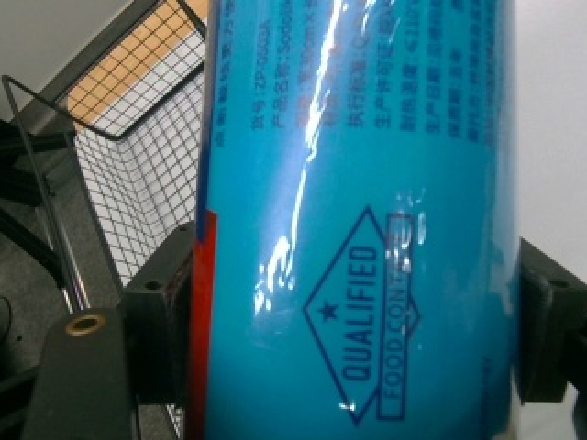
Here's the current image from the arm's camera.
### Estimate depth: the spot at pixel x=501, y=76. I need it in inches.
2.6 inches.

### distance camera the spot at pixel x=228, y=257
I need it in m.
0.065 metres.

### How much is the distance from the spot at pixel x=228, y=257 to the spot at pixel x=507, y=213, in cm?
4.7 centimetres.

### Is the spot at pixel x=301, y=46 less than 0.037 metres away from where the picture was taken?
No.

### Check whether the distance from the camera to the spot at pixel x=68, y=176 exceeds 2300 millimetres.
No.

